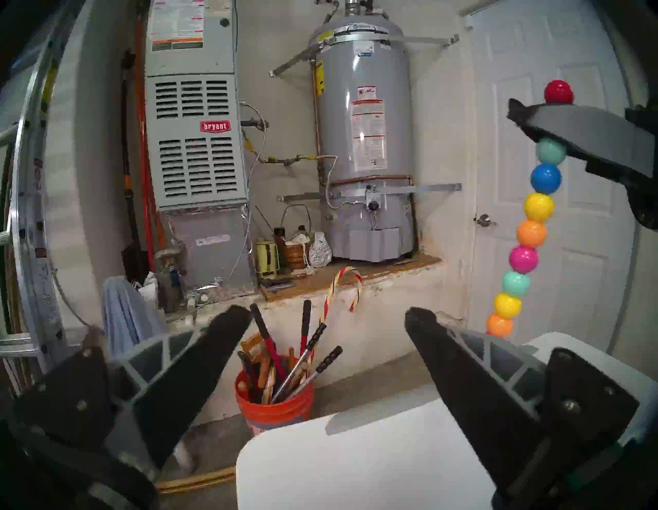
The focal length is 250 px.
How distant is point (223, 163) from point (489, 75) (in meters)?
1.373

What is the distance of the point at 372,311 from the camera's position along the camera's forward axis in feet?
4.585

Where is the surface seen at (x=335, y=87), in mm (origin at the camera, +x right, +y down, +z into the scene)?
(47, -937, 1326)

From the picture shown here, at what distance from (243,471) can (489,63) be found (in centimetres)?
174.3

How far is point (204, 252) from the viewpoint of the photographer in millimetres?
1141

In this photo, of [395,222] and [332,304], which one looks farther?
[395,222]

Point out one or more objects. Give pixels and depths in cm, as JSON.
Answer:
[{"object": "yellow ball", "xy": [538, 207], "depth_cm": 12.4}, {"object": "red-and-white candy cane", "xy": [332, 290], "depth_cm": 107.4}]

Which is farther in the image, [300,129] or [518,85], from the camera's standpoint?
[300,129]

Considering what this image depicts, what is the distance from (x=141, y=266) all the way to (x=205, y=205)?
1.956 ft

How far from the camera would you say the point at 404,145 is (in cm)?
143.8

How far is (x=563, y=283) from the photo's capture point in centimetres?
96.8

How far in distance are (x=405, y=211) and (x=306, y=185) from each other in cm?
75.7

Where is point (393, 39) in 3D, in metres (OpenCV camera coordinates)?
(0.373, -1.203, 1.231)

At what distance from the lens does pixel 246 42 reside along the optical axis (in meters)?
1.480

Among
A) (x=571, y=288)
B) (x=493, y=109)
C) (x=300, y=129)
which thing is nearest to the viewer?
(x=571, y=288)

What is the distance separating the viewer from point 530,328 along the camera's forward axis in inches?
44.82

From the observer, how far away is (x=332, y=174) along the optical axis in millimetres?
1453

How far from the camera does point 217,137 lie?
91.7 cm
